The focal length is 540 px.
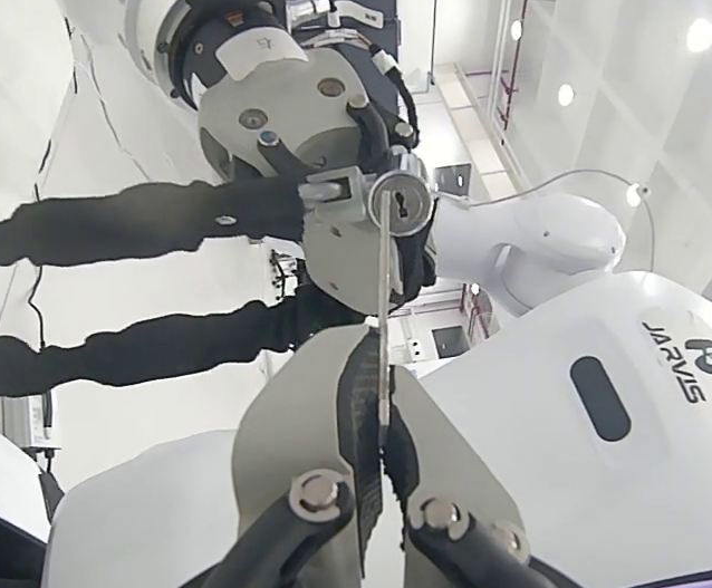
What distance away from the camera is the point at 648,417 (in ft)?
1.081

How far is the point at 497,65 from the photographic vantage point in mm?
6961

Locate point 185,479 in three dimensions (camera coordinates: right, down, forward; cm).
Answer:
(-14.0, 15.0, 42.6)

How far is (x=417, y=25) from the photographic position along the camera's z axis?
21.847ft

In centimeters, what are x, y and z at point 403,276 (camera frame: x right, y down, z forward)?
(1.9, -0.7, 21.4)

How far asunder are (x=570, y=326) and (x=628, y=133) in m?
5.888

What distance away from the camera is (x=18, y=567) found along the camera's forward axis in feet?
2.326

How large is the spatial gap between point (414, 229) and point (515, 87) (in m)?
7.673

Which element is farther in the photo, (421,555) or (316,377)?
(316,377)

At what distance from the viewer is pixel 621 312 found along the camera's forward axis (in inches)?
15.28

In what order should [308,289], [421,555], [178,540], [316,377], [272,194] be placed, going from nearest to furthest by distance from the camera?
[421,555] < [316,377] < [272,194] < [308,289] < [178,540]

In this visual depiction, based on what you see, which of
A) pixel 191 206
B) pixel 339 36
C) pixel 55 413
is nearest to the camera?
pixel 191 206

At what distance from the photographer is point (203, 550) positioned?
0.383 meters

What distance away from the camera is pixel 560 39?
6.203m

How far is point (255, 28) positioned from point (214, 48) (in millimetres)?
20

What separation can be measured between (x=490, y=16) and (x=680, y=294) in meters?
7.225

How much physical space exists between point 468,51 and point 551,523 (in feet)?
24.390

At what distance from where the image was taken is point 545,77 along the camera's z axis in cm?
663.6

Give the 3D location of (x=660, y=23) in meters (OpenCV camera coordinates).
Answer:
(2.689, -2.395, 4.843)

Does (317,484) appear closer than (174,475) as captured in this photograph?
Yes

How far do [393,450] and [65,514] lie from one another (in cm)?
44.5

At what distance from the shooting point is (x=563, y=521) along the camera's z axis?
1.091 ft

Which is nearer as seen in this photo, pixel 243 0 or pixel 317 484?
pixel 317 484
